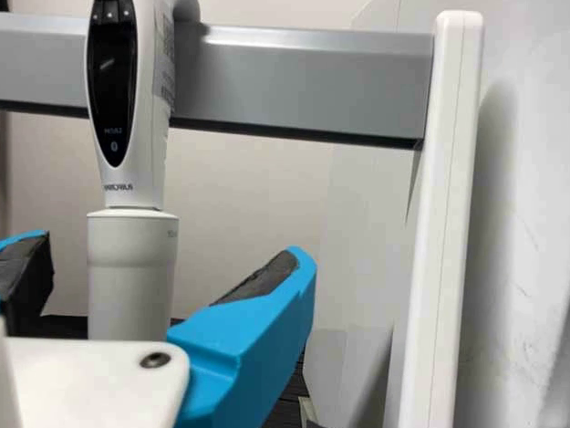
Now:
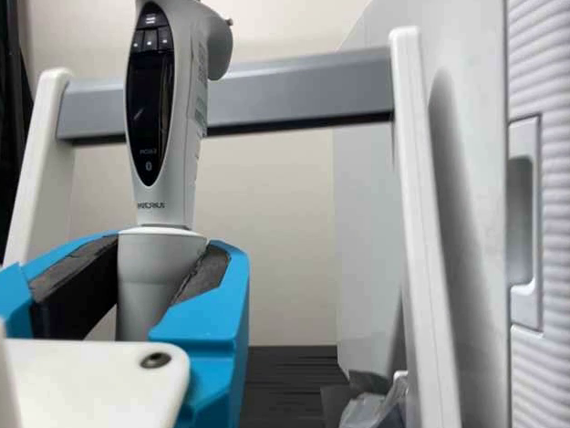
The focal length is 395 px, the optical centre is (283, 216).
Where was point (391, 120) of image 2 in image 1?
[417, 149]
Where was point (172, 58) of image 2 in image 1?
moved
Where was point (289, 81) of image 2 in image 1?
[281, 65]
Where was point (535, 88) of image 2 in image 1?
out of view
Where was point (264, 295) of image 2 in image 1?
[245, 269]
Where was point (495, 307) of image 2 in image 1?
out of view
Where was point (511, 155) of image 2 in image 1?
out of view
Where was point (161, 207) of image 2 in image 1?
moved
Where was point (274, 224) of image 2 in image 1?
[266, 195]
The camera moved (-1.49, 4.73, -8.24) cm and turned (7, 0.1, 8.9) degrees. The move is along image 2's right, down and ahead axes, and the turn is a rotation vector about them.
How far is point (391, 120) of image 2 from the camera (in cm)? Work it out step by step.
In image 1: (417, 149)
Lens distortion: small
With the camera's turn undone = (417, 149) rotated by (-7, -0.1, -8.9) degrees = (406, 178)
Parallax in y = 178 - 120 = 58 px
Pixels from centre = 178 - 216 = -38 px
Depth = (focal length * move down - pixels from centre * move ahead) / parallax = (395 * 4.73 - (-38) * (-8.24)) / 58 = (1868.35 - 313.12) / 58 = 1555.23 / 58 = 26.8 cm
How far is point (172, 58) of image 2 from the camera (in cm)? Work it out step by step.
In image 1: it moved, so can't triangulate
Depth ~ 11.5 cm
